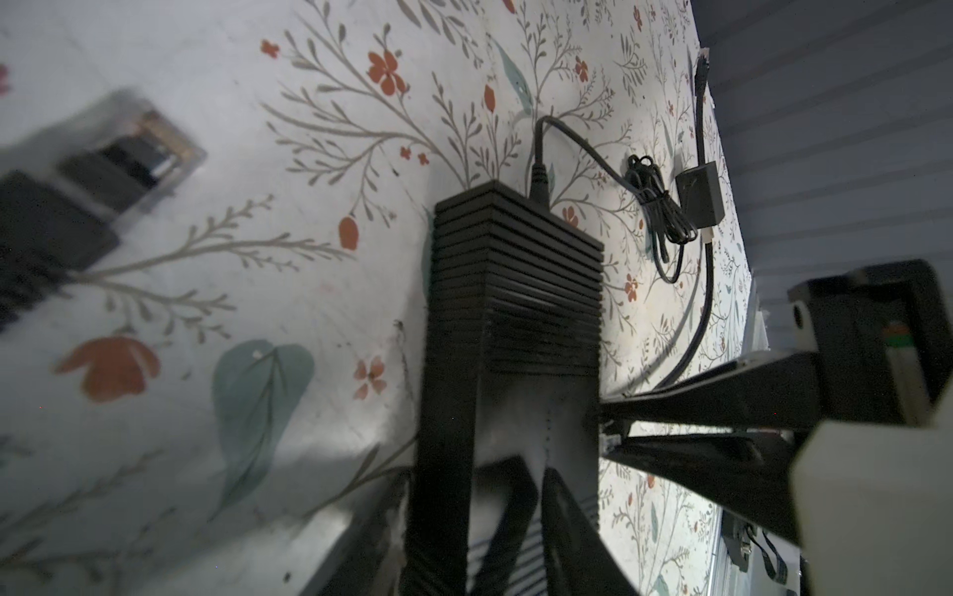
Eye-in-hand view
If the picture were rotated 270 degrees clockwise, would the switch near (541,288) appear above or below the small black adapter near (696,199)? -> Below.
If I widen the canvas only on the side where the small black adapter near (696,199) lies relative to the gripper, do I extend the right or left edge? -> Right.
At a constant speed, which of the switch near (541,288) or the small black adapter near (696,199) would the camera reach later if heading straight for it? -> The small black adapter.
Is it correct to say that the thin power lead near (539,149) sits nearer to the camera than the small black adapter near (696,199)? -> Yes.
